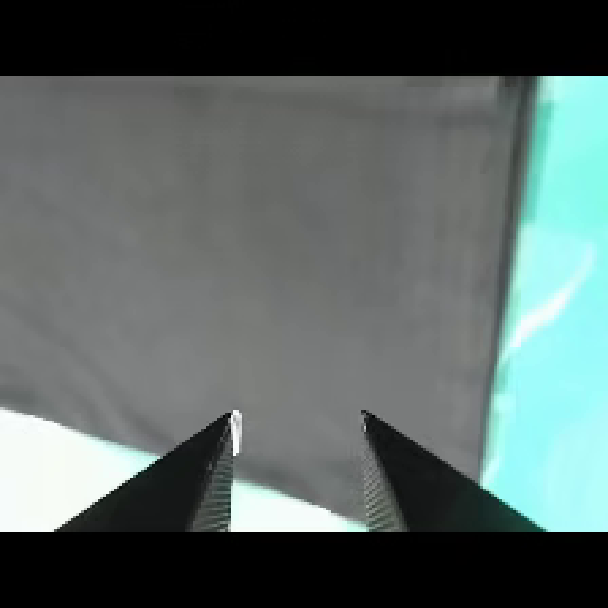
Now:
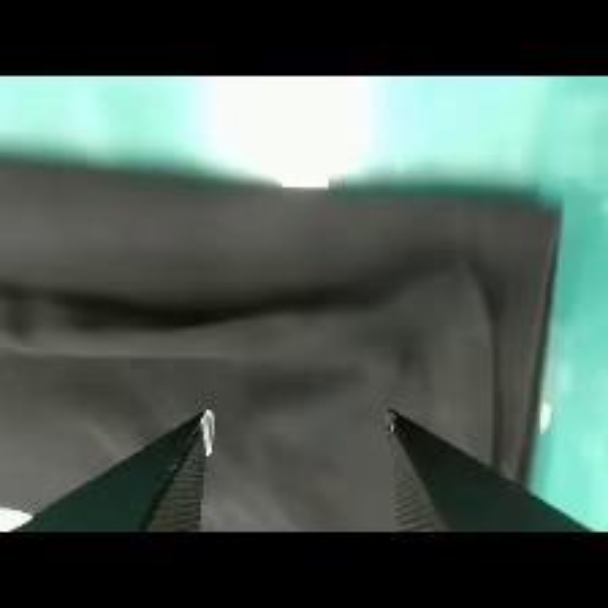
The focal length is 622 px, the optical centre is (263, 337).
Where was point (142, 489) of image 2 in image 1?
on the gripper
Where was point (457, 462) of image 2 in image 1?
on the gripper
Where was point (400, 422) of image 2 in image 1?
on the gripper
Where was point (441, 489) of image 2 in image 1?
on the gripper
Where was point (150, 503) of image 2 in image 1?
on the gripper
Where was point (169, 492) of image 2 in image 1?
on the gripper
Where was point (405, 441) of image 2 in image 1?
on the gripper
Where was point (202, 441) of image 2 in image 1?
on the gripper
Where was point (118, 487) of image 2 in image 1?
on the gripper
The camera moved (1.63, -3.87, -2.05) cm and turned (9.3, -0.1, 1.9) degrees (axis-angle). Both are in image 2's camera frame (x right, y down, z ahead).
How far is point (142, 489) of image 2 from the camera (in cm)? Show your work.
Match in image 1: it moves with the camera, so can't triangulate
Estimated depth ≈ 12.2 cm
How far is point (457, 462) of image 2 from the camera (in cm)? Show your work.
Match in image 1: it moves with the camera, so can't triangulate
Estimated depth ≈ 13.1 cm
